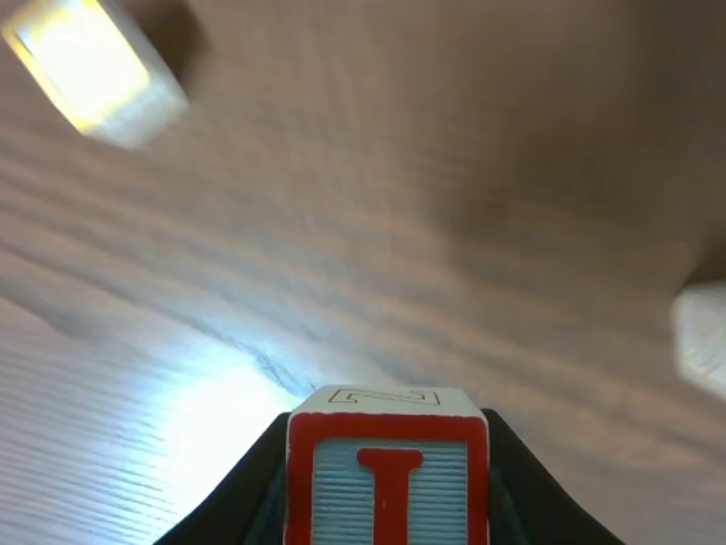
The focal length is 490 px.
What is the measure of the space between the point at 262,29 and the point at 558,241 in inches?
4.92

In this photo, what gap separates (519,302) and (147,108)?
0.14 metres

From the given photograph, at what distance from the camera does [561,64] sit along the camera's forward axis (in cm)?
16.2

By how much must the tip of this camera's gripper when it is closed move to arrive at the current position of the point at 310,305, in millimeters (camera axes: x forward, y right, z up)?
(80, -21, 23)

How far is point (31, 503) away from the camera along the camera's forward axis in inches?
7.50

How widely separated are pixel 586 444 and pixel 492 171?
0.10 meters

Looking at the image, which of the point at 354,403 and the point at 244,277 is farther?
the point at 244,277

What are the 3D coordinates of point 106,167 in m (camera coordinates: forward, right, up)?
(0.176, -0.091, 0.037)

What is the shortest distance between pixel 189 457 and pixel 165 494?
18 mm

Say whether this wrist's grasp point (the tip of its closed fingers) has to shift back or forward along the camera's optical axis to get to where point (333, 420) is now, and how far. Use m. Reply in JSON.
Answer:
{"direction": "back", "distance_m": 0.021}

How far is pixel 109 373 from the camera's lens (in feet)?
0.60

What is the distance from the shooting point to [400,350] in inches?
6.86

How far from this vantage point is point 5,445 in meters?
0.19

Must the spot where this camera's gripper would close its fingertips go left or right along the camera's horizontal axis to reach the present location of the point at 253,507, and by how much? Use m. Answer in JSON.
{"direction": "left", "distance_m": 0.017}

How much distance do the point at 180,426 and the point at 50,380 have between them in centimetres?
5.2

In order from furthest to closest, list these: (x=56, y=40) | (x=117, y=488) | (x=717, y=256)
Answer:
1. (x=117, y=488)
2. (x=717, y=256)
3. (x=56, y=40)

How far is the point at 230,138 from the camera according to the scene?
172mm

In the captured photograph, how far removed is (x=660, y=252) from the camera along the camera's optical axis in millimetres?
164

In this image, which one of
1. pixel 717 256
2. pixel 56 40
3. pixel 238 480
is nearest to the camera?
pixel 238 480

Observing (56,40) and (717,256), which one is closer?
(56,40)

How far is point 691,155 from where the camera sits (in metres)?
0.16

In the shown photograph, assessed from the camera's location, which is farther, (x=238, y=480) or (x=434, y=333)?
(x=434, y=333)

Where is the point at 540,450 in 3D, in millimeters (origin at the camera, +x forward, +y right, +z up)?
(173, 64, -64)

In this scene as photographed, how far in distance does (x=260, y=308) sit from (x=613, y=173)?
0.13m

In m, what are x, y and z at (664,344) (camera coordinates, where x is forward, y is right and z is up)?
(0.167, 0.105, -0.025)

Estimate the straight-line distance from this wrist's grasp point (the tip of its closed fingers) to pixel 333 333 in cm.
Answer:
8.3

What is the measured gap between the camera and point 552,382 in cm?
17.1
